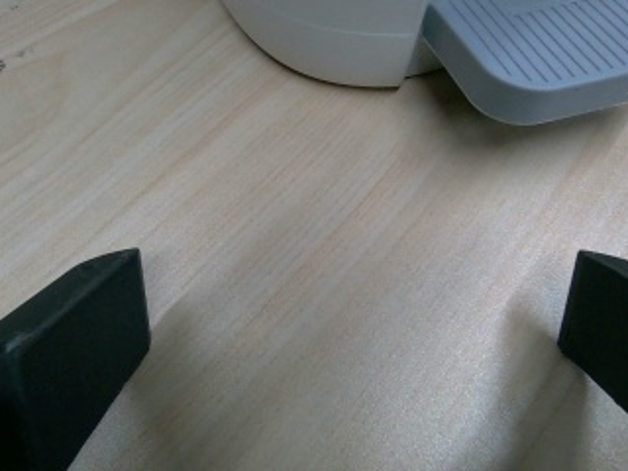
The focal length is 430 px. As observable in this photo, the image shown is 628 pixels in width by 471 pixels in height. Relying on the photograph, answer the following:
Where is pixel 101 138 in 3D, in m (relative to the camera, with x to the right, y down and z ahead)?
(-0.062, -0.028, 0.123)

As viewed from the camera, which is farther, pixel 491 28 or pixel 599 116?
pixel 599 116

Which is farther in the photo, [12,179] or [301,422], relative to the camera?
[12,179]

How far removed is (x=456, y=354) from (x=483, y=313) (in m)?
0.01

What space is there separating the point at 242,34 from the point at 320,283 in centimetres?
9.2

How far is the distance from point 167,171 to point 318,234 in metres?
0.05

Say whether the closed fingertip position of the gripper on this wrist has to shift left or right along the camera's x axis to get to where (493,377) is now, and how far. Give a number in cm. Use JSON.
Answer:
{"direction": "right", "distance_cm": 2.9}

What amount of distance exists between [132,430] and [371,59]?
0.357 ft

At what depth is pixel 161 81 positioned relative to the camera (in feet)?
0.44

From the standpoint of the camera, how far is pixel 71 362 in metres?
0.06

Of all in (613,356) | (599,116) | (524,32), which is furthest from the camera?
(599,116)

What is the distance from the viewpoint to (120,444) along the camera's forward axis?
8.8 cm

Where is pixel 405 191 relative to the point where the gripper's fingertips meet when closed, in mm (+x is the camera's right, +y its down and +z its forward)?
(14, -19, 1)

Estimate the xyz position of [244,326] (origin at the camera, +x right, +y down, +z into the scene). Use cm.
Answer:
(-1.6, 2.1, 9.9)

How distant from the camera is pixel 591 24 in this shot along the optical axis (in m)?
0.10

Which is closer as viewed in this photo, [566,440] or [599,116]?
[566,440]

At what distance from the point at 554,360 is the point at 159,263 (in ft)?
0.31

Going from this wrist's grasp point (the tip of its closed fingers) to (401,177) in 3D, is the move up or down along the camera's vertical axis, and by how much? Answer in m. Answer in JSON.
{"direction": "up", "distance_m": 0.023}

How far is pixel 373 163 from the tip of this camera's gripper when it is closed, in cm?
2.9

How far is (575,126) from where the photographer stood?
125 mm

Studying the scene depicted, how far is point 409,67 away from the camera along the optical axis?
124 millimetres

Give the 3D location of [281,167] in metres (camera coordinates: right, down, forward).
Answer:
(-0.009, -0.019, 0.118)

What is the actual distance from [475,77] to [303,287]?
6.4 cm

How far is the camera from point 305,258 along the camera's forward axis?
0.348ft

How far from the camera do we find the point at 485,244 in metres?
0.11

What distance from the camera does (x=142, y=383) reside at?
0.09 metres

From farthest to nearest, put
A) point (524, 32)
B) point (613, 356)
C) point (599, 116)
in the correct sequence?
point (599, 116) → point (524, 32) → point (613, 356)
